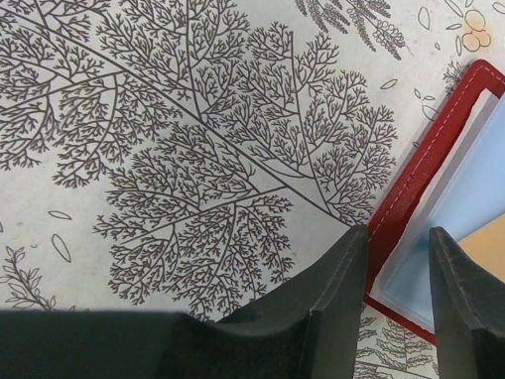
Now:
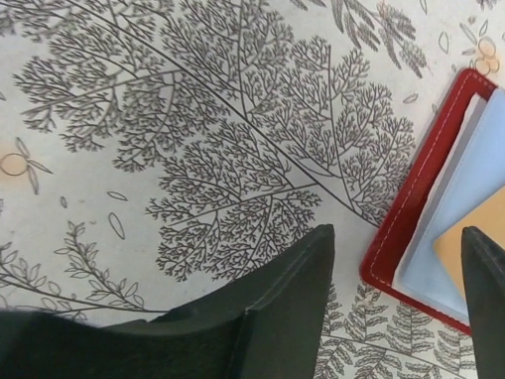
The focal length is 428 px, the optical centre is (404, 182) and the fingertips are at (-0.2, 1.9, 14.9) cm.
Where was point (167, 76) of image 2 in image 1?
[107, 79]
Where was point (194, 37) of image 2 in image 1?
[136, 33]
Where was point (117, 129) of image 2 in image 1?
[55, 141]
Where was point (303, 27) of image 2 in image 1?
[259, 13]
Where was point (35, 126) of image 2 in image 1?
out of view
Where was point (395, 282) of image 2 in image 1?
[375, 289]
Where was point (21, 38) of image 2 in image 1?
out of view
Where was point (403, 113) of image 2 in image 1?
[381, 101]
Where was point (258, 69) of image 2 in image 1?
[211, 64]
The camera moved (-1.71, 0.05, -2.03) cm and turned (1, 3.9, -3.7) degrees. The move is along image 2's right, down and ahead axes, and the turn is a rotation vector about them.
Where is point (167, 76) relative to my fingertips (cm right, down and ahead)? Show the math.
In image 1: (107, 79)
Lens distortion: small
Without the rotation = (107, 79) rotated by (-1, -3.9, 3.7) degrees = (71, 61)
Disparity in x = 71 - 167 = -96 px
Pixels from centre = 71 - 404 = -333 px
Depth = (focal length · move right - pixels from centre · move ahead) / disparity = (428 · (-1.71) - (-333) · (-2.03)) / (-96) = (-731.88 - 675.99) / (-96) = -1407.87 / (-96) = 14.7 cm
Right of the camera ≈ -8.3 cm
Down from the camera ≈ -3.7 cm
Offset = (right, down, depth) - fingertips = (-8.3, -3.7, 14.7) - (-0.2, 1.9, 14.9) = (-8.1, -5.6, -0.2) cm
Between the fingers? no
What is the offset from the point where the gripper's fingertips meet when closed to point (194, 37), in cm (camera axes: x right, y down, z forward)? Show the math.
In image 1: (136, 33)
Lens distortion: small
Without the rotation = (136, 33) rotated by (-1, -3.9, 3.7) degrees = (106, 16)
Disparity in x = 106 - 194 = -88 px
Pixels from centre = 106 - 404 = -298 px
Depth = (focal length · move right - pixels from centre · move ahead) / disparity = (428 · (-1.71) - (-298) · (-2.03)) / (-88) = (-731.88 - 604.94) / (-88) = -1336.82 / (-88) = 15.2 cm
Right of the camera = (x - centre x) · depth / focal length = (194 - 404) · 15.2 / 428 = -7.5 cm
Down from the camera = (y - centre y) · depth / focal length = (37 - 182) · 15.2 / 428 = -5.1 cm
Offset = (right, down, depth) - fingertips = (-7.5, -5.1, 15.2) - (-0.2, 1.9, 14.9) = (-7.3, -7.0, 0.3) cm
Between the fingers? no
